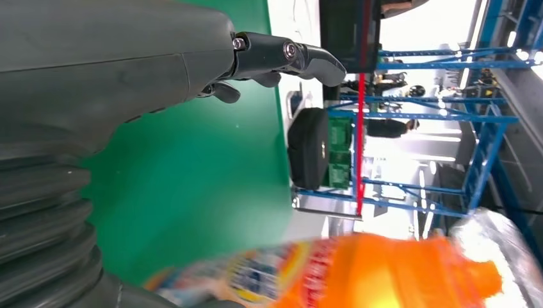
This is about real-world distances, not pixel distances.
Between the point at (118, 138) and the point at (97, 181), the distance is 5.4 cm.
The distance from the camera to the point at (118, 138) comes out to 32.5 cm.
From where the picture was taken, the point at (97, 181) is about 30.7 cm away.
